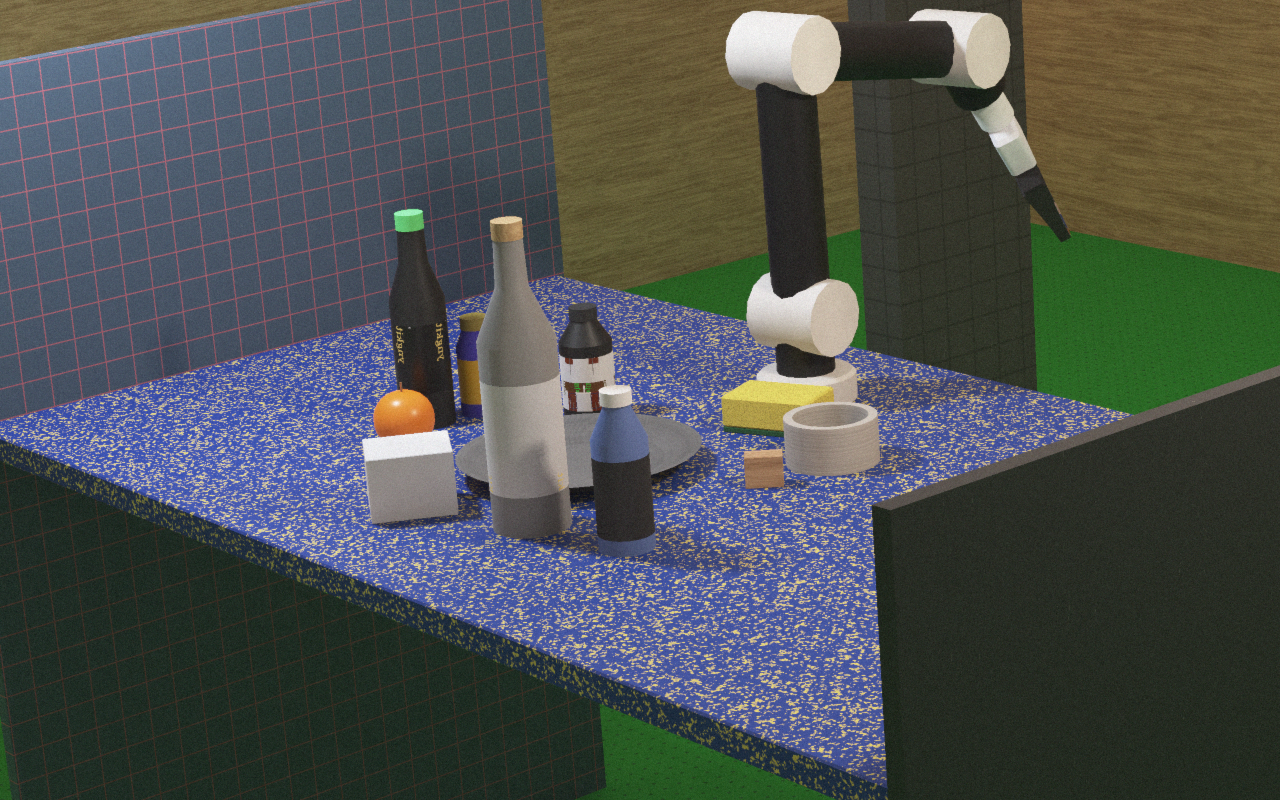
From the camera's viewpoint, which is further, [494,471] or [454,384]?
[454,384]

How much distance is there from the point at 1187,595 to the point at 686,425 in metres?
0.834

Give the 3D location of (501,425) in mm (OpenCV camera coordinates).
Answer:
(-130, 24, 2970)

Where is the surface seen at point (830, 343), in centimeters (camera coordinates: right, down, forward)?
(19.9, -5.9, 330.8)

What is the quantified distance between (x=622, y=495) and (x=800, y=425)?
0.280 meters

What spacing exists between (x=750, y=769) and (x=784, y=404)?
1.084 m

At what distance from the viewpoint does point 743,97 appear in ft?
22.349

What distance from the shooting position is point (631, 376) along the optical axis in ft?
11.505

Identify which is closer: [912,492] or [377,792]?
[912,492]

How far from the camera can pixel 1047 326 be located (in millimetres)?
6190

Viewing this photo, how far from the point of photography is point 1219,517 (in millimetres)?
2519

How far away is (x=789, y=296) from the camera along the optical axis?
330.3cm

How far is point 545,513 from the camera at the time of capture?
2993 mm

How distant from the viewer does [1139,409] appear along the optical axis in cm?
562.0

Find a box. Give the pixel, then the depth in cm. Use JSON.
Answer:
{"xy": [410, 477], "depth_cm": 306.4}

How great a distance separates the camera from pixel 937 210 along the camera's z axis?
14.338 ft

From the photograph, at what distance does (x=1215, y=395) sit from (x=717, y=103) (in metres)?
4.331
